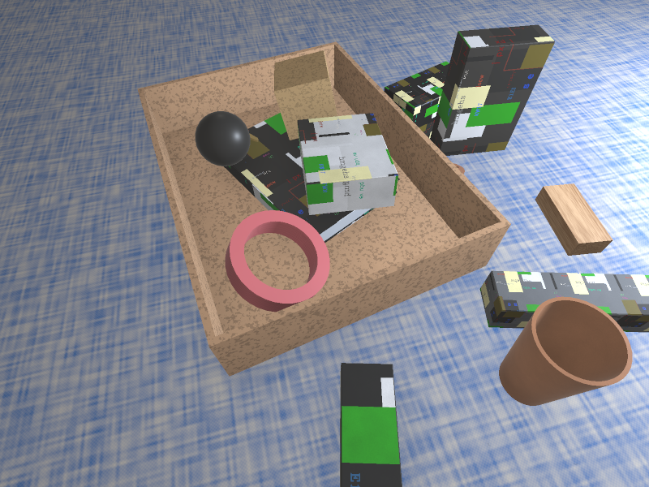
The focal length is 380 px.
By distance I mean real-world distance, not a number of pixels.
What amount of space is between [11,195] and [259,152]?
13.16 inches

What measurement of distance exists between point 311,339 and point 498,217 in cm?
22.2

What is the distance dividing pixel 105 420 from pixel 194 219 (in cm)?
23.4

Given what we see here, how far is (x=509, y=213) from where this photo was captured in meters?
0.478

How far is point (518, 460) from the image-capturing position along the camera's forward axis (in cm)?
31.8

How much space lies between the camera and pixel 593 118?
588 mm

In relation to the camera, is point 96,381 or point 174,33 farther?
point 174,33

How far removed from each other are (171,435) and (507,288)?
33.8 centimetres

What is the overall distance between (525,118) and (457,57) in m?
0.213

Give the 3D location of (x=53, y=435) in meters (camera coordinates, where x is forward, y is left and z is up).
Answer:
(0.334, 0.237, -0.168)

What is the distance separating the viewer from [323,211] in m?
0.426

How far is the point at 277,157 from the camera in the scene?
504 millimetres

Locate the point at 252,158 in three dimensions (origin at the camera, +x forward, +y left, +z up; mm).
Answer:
(504, 95, 112)

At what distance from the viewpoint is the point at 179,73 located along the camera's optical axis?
0.680 metres

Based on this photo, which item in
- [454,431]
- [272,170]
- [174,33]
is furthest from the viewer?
[174,33]

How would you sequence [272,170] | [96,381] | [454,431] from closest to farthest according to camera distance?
1. [454,431]
2. [96,381]
3. [272,170]

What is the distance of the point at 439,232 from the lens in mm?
457

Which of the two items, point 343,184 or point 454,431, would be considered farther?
point 343,184

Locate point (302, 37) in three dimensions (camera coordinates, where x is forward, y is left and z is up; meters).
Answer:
(0.752, 0.044, 0.406)

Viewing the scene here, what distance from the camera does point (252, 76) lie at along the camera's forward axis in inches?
22.36

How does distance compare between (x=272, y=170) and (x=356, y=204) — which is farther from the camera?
(x=272, y=170)

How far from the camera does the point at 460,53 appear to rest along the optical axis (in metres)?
0.440

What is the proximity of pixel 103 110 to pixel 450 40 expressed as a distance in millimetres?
640
